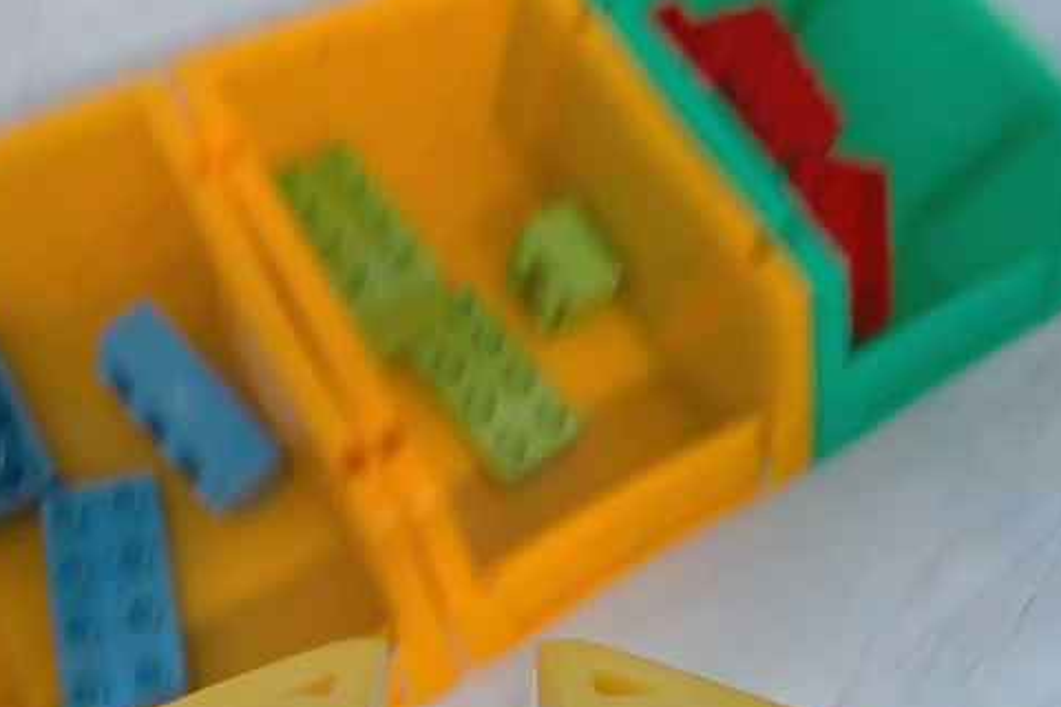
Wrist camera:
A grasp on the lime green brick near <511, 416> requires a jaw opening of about 3.1 cm.
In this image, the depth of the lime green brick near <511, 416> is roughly 27.5 cm.
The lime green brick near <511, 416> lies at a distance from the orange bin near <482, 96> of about 11.4 cm.
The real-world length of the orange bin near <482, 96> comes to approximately 17.9 cm.
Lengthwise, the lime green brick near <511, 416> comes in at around 5.4 cm.
